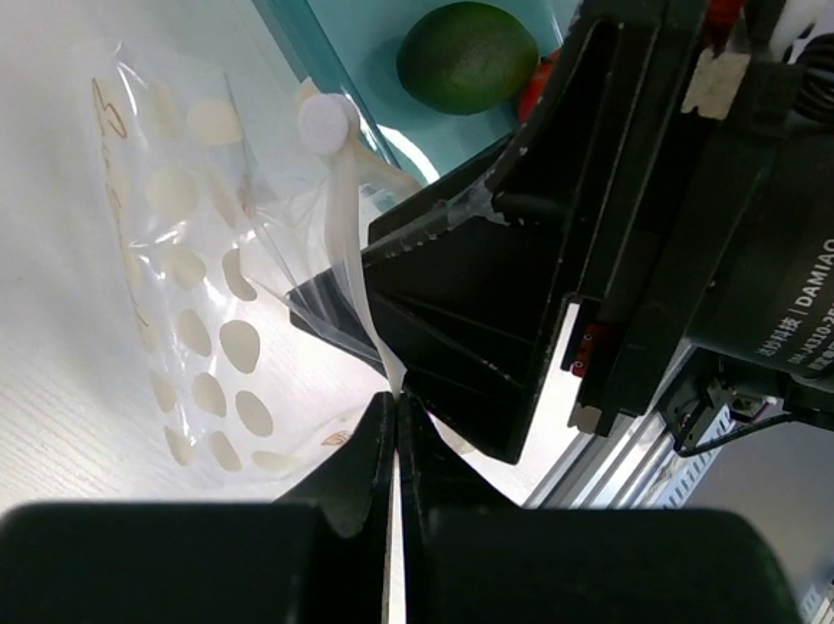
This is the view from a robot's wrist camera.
**The dark green oval food — how wide is it in reality? In centimetres, please. Digits only.**
7.3

**Estimate how far from the lens the dark green oval food is. In centimetres, please. Digits only.**
30.4

